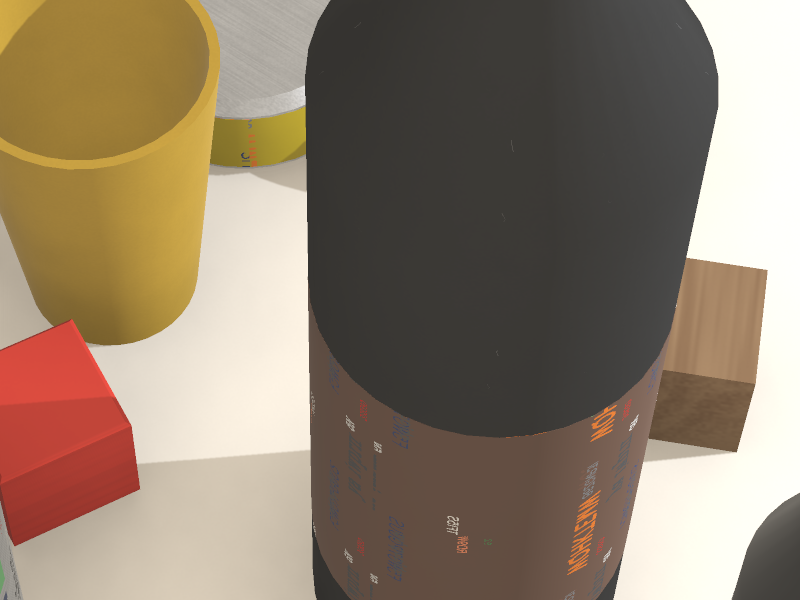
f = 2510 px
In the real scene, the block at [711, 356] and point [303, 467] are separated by 125 millimeters, point to point.
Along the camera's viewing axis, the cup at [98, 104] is 754 millimeters out.
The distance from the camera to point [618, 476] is 622 millimeters.
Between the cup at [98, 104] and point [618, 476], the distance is 221 millimeters.
